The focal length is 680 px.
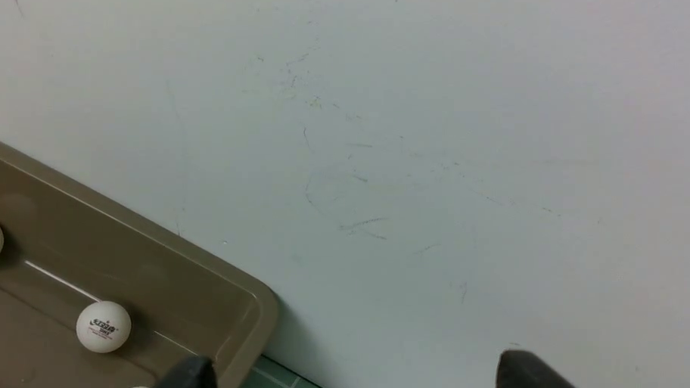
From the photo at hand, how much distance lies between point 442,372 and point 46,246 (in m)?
0.334

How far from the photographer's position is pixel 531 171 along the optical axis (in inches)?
13.79

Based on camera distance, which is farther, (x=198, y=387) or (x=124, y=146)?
(x=124, y=146)

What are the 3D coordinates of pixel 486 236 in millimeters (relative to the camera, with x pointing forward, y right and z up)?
(390, 80, -24)

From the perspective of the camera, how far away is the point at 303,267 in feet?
1.581

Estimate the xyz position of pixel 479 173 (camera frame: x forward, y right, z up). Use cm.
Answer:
(36.5, 7.1, 1.1)

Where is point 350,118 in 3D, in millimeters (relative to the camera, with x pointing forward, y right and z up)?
(381, 3, 42)

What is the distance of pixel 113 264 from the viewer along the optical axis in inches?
21.23

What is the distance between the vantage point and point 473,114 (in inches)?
13.57

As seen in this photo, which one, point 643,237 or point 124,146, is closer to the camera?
point 643,237

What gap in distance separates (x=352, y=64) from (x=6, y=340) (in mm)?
358

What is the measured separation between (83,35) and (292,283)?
0.710ft

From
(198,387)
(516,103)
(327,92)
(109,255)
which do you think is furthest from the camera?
(109,255)

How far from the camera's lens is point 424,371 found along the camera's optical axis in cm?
49.2

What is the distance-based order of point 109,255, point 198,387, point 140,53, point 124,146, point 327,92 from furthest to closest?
point 109,255
point 124,146
point 140,53
point 327,92
point 198,387

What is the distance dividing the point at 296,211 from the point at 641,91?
8.79 inches

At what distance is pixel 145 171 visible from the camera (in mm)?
493

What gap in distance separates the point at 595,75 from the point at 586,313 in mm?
151

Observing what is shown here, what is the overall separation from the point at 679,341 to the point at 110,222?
1.279ft

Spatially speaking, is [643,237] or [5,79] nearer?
[643,237]

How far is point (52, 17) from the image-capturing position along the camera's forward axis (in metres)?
0.436

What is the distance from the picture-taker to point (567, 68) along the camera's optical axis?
0.309 metres

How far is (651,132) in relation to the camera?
310 millimetres
